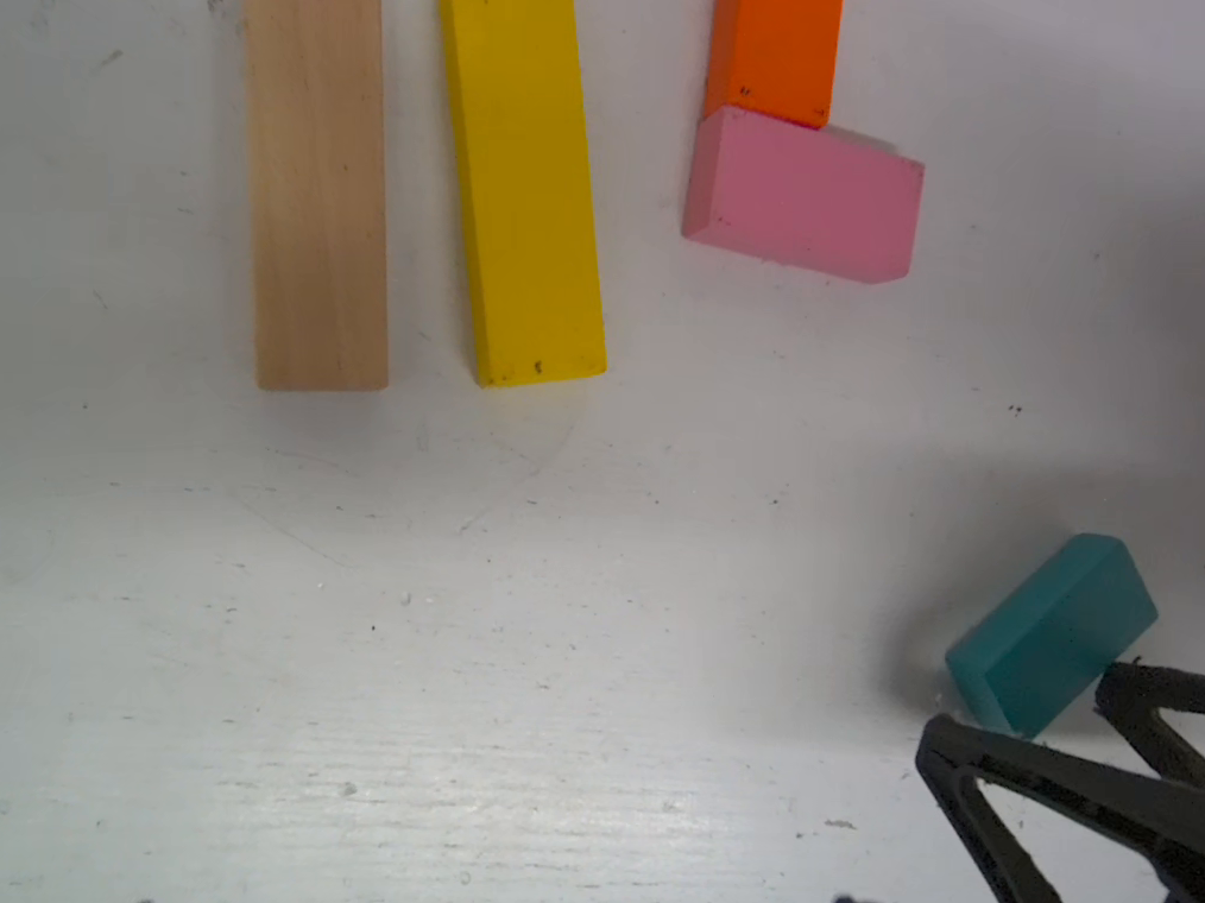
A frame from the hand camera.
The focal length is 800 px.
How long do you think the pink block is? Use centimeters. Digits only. 6.0
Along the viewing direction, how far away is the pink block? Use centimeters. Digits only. 19.7
